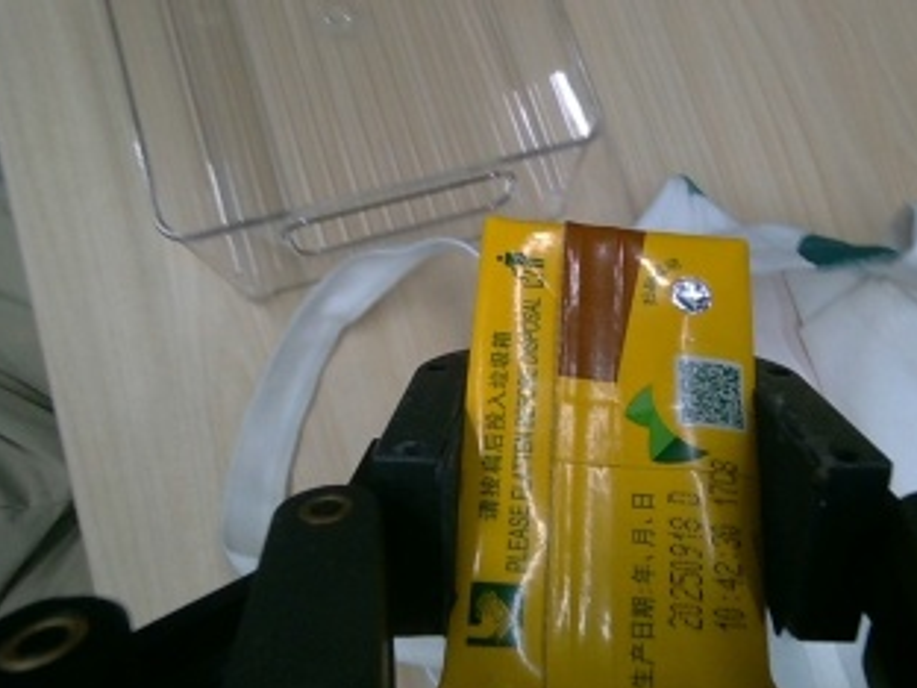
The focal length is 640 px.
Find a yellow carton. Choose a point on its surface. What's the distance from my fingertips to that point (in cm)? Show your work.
Where the fingertips would meet: pixel (587, 402), depth ~ 11.2 cm
Yellow carton: pixel (609, 610), depth ~ 7.2 cm
Forward = object depth - fingertip depth = 7.2 - 11.2 = -4.0 cm
Right of the fingertips ~ -0.1 cm
Down from the fingertips ~ 2.1 cm
Distance = sqrt(forward**2 + right**2 + down**2) = sqrt((-4.0)**2 + (-0.1)**2 + 2.1**2) = 4.5 cm
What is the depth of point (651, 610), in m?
0.072
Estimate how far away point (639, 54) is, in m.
0.324
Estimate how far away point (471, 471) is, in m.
0.077
